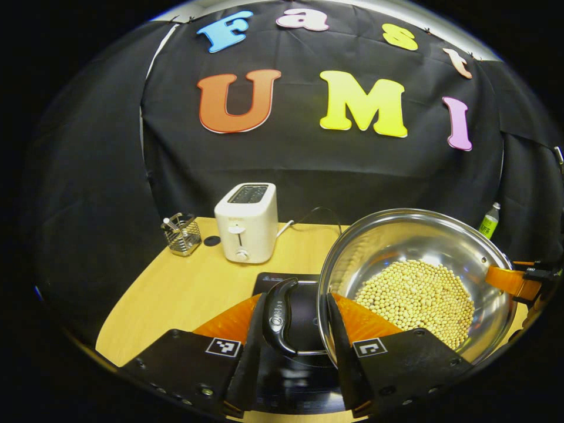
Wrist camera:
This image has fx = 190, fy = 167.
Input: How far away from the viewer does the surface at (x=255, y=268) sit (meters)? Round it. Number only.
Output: 0.42
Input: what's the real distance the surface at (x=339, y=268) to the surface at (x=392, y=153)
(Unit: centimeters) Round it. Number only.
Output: 61
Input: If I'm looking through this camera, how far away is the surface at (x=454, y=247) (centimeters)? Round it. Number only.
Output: 18
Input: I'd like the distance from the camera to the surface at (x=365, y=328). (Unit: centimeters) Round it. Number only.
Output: 7
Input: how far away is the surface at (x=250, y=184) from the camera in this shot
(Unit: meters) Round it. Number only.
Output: 0.54
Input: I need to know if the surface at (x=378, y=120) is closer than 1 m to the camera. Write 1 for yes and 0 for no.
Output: 1
